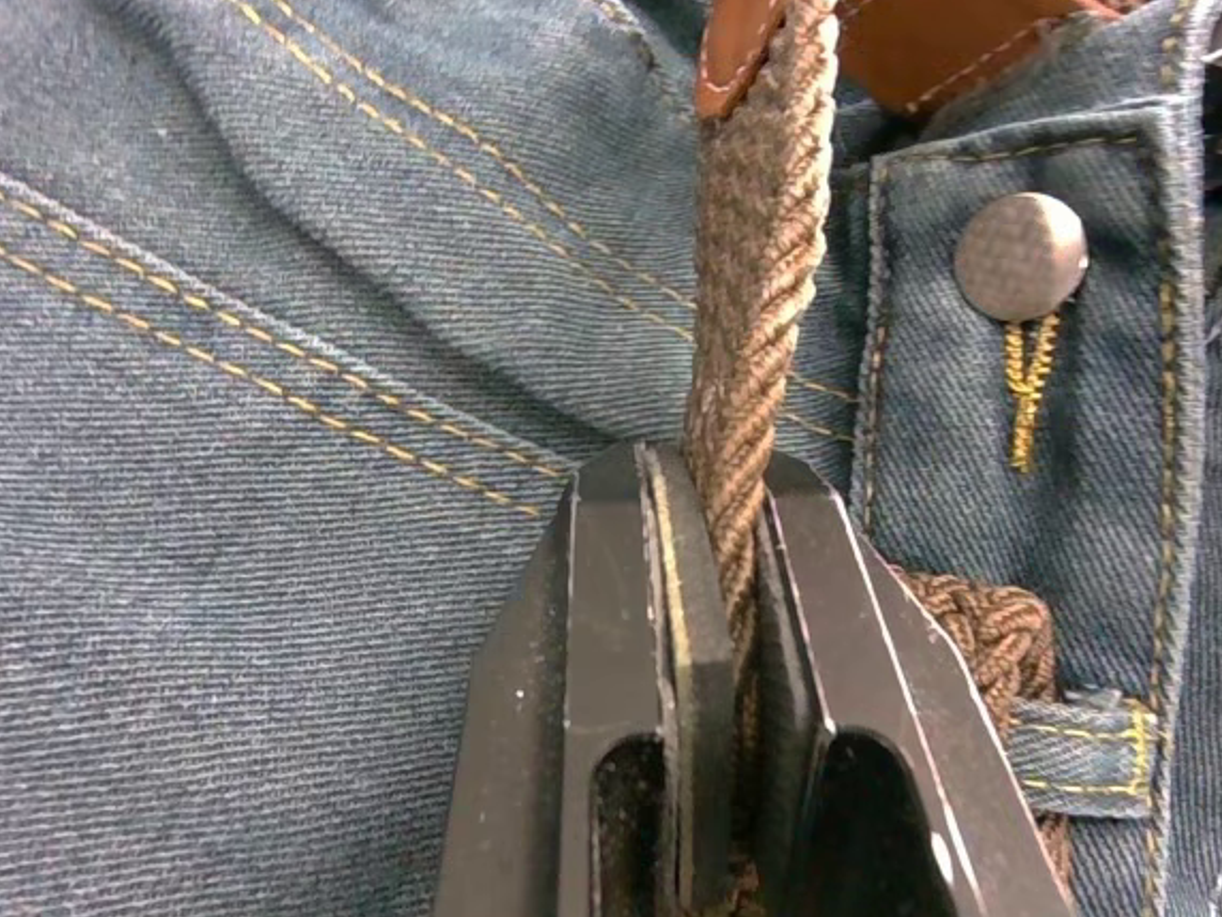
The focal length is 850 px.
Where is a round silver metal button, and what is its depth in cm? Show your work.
Pixel: (1022, 259)
Edges: (979, 215), (1064, 299)
Apparent size = sqrt((1064 - 979)^2 + (299 - 215)^2) = 120 px
Real size ≈ 1.5 cm
Depth = focal length * real size / apparent size = 850 * 1.5 / 120 = 10.6 cm
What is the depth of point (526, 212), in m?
0.114
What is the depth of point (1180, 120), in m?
0.094
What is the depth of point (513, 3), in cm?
12.9
